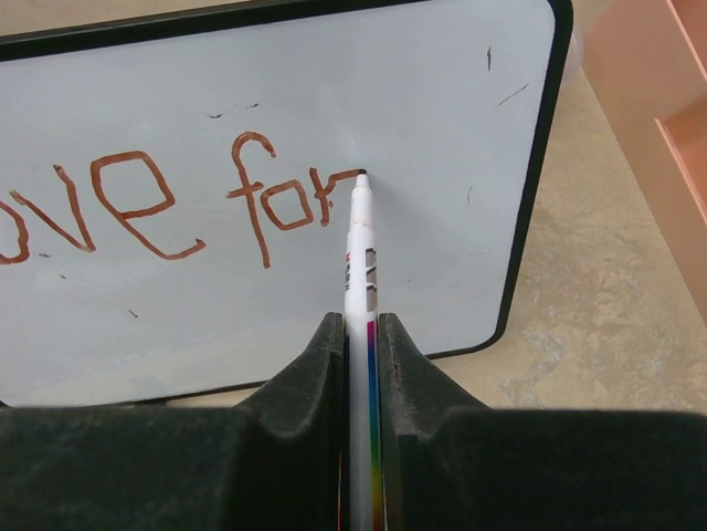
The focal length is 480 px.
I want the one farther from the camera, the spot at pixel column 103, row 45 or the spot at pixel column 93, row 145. the spot at pixel column 93, row 145
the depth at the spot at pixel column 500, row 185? 20.0 cm
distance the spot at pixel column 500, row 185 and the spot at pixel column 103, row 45 15.0 cm
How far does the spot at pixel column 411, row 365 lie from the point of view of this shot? 9.8 cm
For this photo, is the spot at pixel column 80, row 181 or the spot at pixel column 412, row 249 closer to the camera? the spot at pixel column 80, row 181
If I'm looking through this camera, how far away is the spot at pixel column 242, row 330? 25.2 cm
